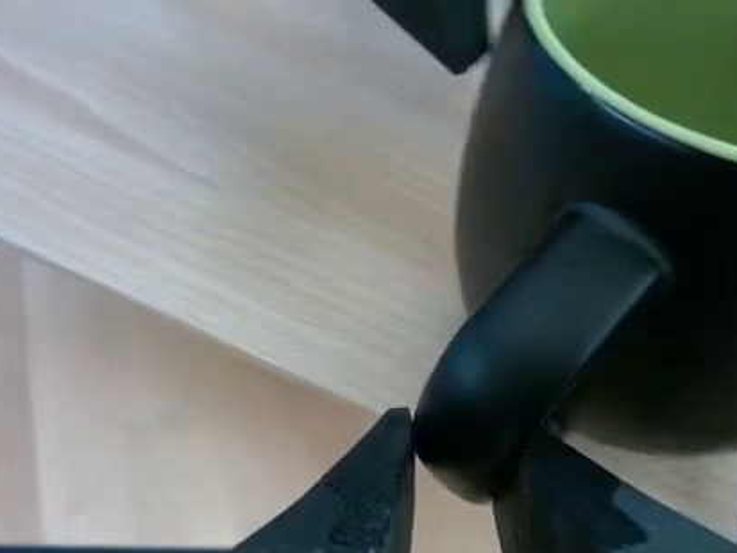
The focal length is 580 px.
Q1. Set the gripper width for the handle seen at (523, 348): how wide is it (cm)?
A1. Around 1.8 cm, I'd say.

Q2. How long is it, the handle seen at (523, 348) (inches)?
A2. Estimated 2.0 in.

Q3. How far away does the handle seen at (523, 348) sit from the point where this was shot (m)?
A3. It's roughly 0.088 m from the lens.

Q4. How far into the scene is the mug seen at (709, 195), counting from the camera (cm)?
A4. I'd say 8.5 cm.

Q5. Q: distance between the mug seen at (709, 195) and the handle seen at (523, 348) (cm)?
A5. 3.6 cm

